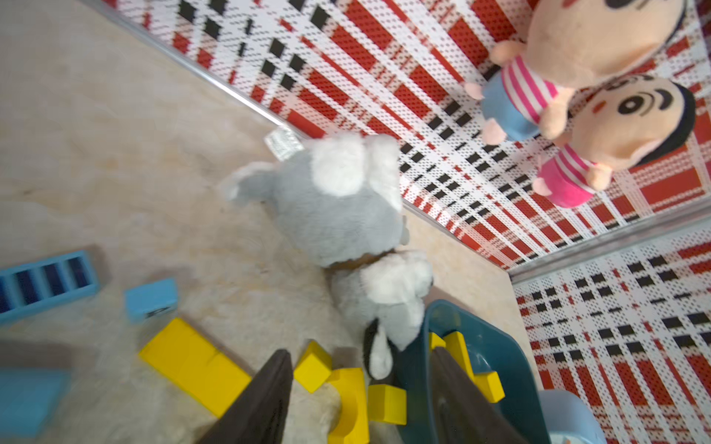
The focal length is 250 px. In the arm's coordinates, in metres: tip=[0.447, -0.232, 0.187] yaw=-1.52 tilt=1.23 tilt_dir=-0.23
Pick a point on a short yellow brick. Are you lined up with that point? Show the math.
Short yellow brick: pixel (312, 372)
Where the gripper would land if it went straight down: (227, 396)
Gap right in the image ~ 0.068 m
Gap up in the image ~ 0.022 m
Image right, in the arm's axes = (cos(yaw), sin(yaw)) = (cos(-1.52), sin(-1.52)) = (0.051, -0.999)
Image up, in the arm's axes = (-sin(yaw), cos(yaw)) = (0.999, 0.051)
Move = gap right * image right + gap up * image up = 0.068 * (0.051, -0.999) + 0.022 * (0.999, 0.051) = (0.025, -0.067) m
Goal = tip + move = (0.447, -0.232) + (0.025, -0.067) = (0.472, -0.299) m
Distance to move = sqrt(0.025**2 + (-0.067)**2) = 0.072 m
Lined up (within 0.02 m)? 0.072 >= 0.02, so no
